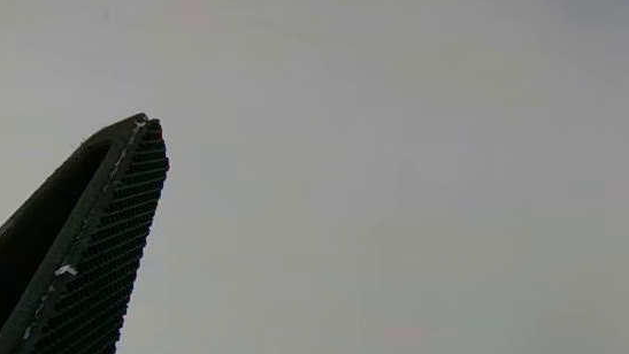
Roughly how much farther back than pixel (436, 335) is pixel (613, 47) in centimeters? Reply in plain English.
It's 14.1 centimetres deeper.
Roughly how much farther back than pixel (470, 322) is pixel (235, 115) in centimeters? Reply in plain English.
It's 10.6 centimetres deeper.
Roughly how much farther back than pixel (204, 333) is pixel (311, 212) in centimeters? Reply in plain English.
It's 4.5 centimetres deeper.
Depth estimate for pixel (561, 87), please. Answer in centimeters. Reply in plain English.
I'd estimate 37.4 centimetres.
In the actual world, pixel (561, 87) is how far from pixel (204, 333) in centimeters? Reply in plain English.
I'd say 22.0 centimetres.
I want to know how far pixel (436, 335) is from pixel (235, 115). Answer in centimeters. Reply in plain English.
16.0 centimetres
